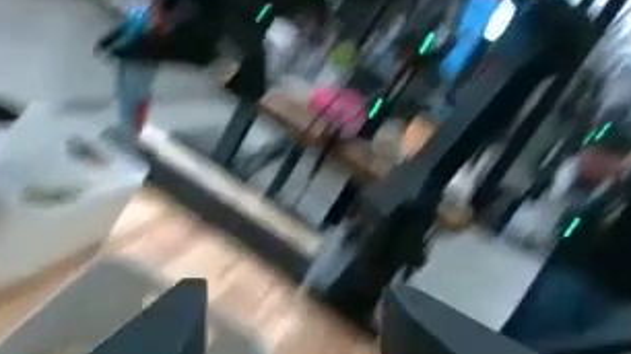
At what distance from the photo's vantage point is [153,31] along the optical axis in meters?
0.531

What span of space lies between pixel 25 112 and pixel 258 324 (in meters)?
0.325

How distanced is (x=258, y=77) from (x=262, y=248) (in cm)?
38.6

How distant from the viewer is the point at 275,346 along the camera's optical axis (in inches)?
26.27

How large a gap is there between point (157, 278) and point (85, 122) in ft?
0.903

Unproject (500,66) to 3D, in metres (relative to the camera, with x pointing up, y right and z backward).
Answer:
(0.120, 0.198, -0.757)

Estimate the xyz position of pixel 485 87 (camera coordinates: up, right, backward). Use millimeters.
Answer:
(98, 185, -765)

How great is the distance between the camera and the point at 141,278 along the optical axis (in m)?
0.479

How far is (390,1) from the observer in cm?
63.4

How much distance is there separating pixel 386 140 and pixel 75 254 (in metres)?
1.729

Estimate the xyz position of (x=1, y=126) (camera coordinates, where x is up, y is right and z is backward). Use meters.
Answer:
(0.052, -0.324, -0.657)

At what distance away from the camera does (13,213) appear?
0.476 metres

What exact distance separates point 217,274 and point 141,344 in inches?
26.47

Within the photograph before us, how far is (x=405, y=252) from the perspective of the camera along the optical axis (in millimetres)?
802

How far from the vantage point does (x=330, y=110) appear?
2.297 metres

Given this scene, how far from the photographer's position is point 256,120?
2095 mm

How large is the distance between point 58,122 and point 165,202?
0.692ft

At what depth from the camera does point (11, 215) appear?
0.476 metres
